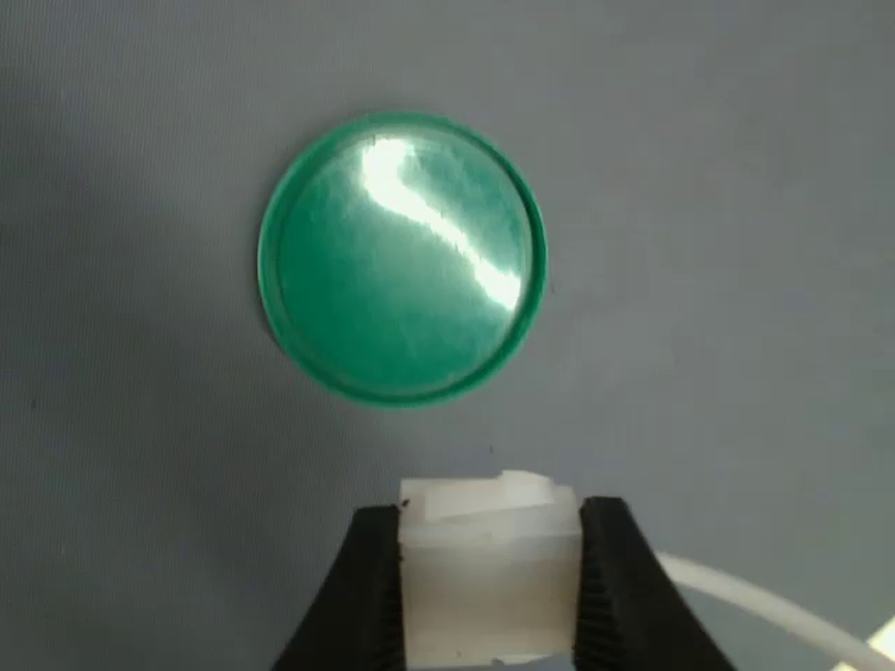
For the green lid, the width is 8.7 centimeters.
